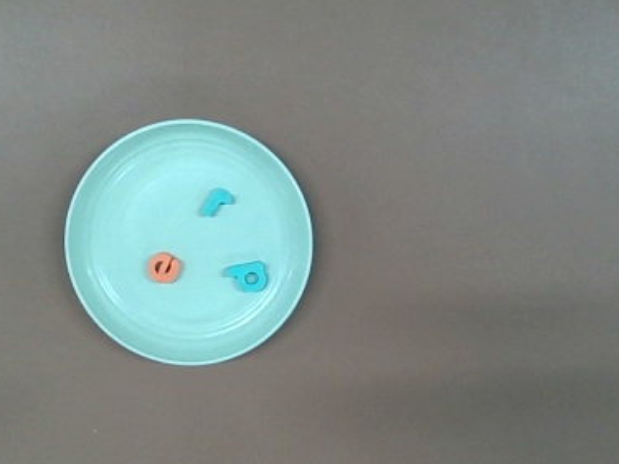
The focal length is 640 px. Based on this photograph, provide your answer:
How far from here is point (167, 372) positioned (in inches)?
21.38

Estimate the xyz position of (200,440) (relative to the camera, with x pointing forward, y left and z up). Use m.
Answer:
(0.553, 0.098, -0.186)

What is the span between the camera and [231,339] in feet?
1.74

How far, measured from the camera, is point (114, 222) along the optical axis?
0.52 m

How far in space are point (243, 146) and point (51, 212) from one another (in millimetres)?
169

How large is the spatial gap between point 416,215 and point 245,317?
6.61 inches

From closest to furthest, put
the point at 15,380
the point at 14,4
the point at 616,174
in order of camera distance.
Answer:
the point at 14,4 < the point at 15,380 < the point at 616,174

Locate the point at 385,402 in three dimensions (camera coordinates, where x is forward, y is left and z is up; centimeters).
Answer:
(56.7, -6.7, -15.2)

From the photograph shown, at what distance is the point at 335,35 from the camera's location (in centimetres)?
52.6

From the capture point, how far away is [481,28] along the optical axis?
538 mm

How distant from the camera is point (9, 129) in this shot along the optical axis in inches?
19.92

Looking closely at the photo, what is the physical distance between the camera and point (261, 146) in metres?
0.50

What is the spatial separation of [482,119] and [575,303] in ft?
0.59

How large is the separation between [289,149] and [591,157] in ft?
0.83

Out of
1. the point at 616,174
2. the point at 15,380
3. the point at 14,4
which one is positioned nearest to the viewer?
the point at 14,4

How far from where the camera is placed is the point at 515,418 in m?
0.58

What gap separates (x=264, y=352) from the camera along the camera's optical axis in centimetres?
55.0

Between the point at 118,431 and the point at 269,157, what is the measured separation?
10.88 inches

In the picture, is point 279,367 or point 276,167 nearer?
point 276,167

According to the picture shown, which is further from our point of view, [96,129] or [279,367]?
[279,367]

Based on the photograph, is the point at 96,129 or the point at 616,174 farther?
the point at 616,174

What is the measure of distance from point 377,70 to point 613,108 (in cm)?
19.8

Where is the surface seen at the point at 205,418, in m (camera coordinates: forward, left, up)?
(0.552, 0.093, -0.166)
